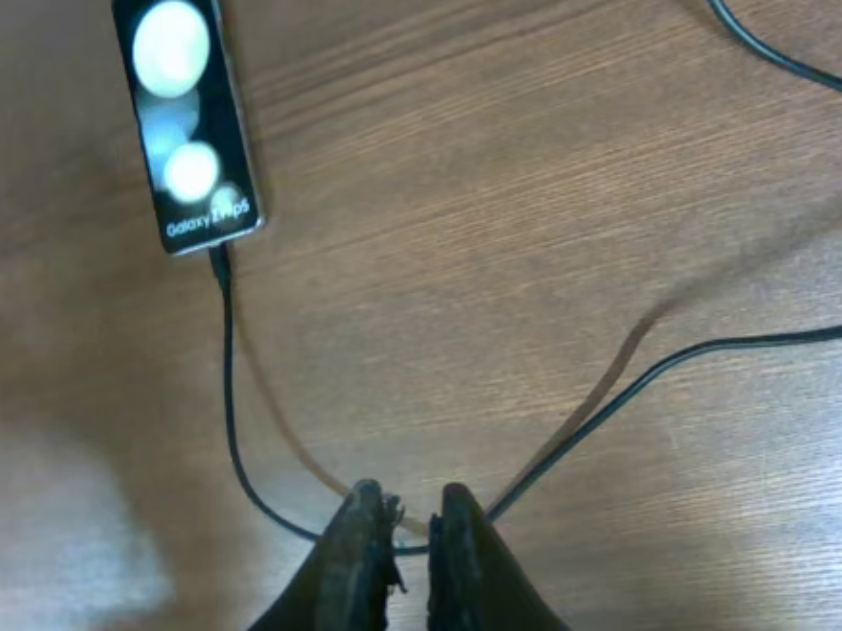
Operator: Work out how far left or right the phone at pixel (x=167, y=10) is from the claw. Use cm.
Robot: From here, 15 cm left.
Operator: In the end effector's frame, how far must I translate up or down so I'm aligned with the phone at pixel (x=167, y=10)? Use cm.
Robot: It's 7 cm up.
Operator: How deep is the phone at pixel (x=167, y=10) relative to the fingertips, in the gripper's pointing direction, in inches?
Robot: Roughly 13 in.
